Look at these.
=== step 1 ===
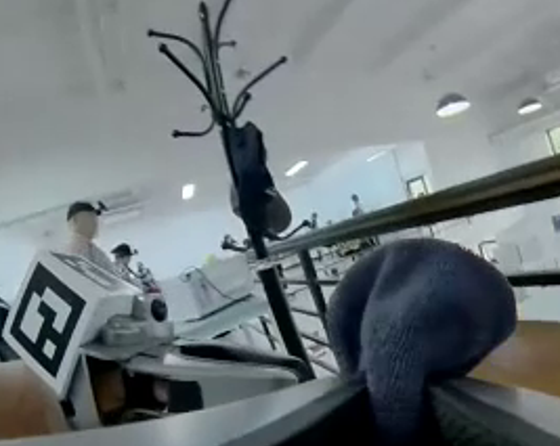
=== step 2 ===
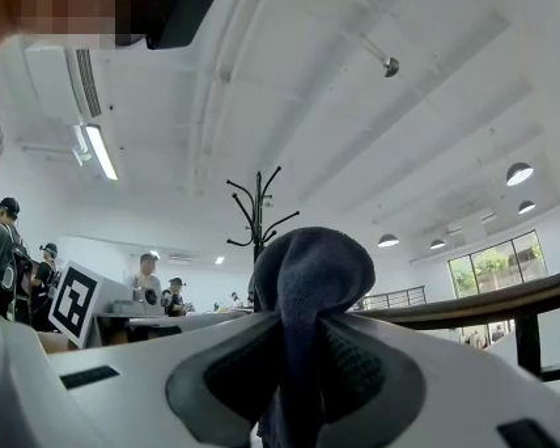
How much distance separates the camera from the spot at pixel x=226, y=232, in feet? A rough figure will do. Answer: 19 ft
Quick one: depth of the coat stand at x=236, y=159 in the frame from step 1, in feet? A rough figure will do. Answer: 3 ft
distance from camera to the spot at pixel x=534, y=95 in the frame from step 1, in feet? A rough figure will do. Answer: 17 ft
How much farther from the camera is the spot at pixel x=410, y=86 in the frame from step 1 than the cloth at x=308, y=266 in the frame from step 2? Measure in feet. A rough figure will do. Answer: 18 ft
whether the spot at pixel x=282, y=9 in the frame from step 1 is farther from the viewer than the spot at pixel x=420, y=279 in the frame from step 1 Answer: yes
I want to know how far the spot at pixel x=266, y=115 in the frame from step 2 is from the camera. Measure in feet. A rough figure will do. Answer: 11 ft
